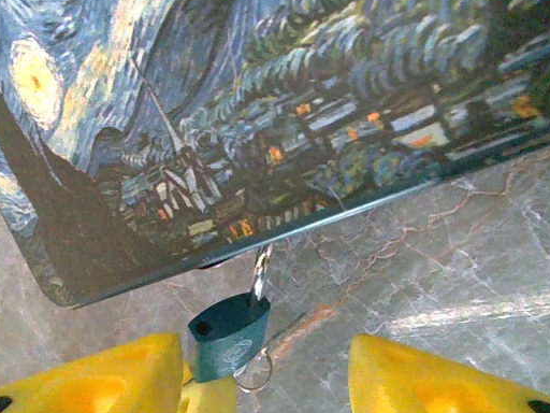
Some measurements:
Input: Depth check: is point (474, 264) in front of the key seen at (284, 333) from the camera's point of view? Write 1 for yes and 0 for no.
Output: 1
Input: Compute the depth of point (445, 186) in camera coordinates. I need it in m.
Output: 0.133 m
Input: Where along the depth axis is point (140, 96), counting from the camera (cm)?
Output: 8.9 cm
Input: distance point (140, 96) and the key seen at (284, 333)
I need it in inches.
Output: 5.5 in
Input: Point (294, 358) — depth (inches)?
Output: 7.8 in
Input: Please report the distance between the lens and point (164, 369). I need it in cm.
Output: 7.8 cm
